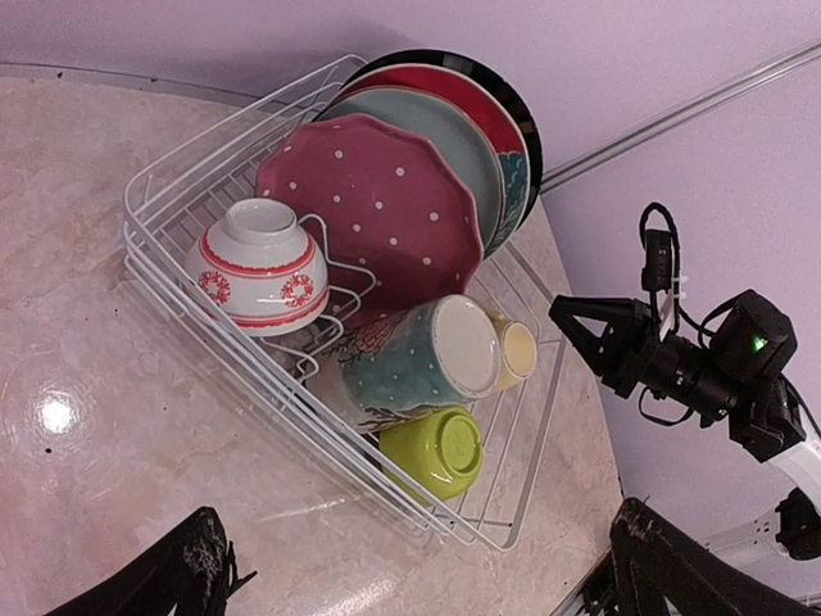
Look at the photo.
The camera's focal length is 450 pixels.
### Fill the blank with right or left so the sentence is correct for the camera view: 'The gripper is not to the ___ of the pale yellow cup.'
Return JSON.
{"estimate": "right"}

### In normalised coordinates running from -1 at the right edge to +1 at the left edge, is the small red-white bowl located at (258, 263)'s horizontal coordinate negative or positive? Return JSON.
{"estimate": "positive"}

